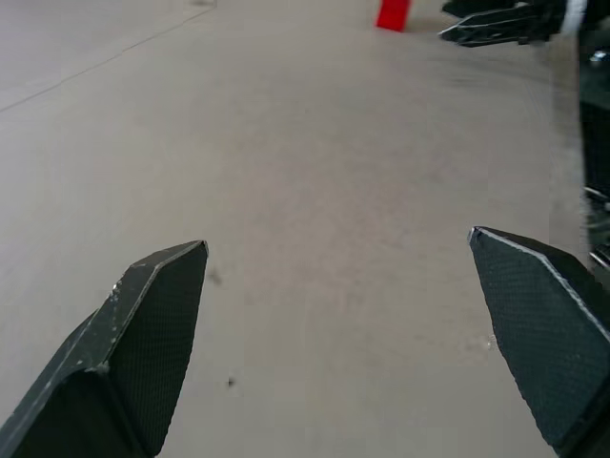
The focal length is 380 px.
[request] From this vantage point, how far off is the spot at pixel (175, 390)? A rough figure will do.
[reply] 79 millimeters
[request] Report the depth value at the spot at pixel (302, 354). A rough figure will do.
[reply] 153 millimeters
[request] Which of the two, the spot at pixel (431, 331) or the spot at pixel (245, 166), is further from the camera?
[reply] the spot at pixel (245, 166)
